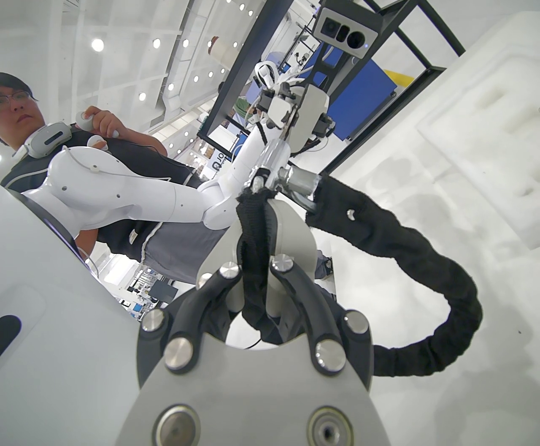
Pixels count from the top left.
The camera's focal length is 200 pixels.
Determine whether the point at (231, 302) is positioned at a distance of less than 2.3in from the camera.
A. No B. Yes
A.
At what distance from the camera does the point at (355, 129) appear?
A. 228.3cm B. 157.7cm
B.
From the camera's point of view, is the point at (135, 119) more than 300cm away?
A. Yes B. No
A.
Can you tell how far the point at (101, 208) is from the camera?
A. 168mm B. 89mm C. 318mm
C.
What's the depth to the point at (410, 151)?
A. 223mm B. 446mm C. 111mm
B.
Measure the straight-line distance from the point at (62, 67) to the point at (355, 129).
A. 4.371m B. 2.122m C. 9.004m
A.
